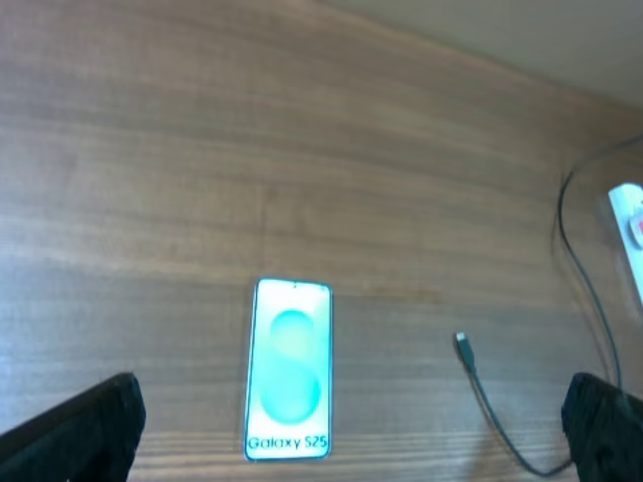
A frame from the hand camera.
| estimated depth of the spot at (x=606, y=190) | 24.1 in |
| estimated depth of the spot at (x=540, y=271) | 20.0 in |
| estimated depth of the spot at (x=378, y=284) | 16.9 in |
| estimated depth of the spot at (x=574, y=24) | 22.8 in |
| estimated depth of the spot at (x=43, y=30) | 16.3 in |
